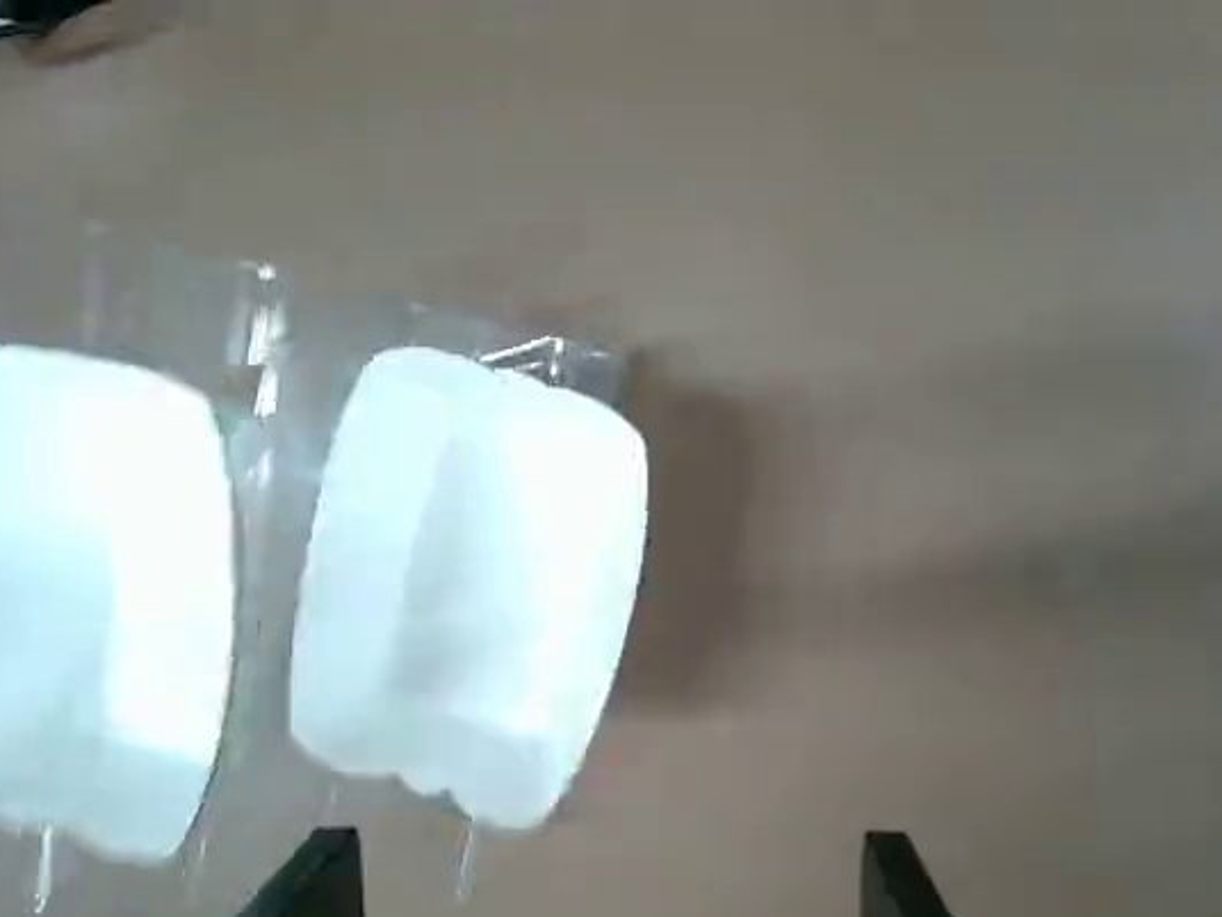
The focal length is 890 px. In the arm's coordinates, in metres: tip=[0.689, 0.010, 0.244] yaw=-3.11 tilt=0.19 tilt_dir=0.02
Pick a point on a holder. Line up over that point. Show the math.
Holder: pixel (258, 311)
Spot straight below the gripper: (758, 606)
Offset right in the picture ≈ -0.242 m
Offset up in the picture ≈ 0.137 m
Picture right, in the arm's axes = (cos(yaw), sin(yaw)) = (cos(-3.11), sin(-3.11)) = (-1.000, -0.032)
Picture up, in the arm's axes = (-sin(yaw), cos(yaw)) = (0.032, -1.000)
Move = offset right · picture right + offset up · picture up = -0.242 · (-1.000, -0.032) + 0.137 · (0.032, -1.000) = (0.246, -0.129) m
New position = tip + move = (0.689, 0.010) + (0.246, -0.129) = (0.935, -0.119) m
Distance to move = √(0.246² + (-0.129)²) = 0.278 m
Lined up to begin with (within 0.02 m)? 0.278 ≥ 0.02, so no
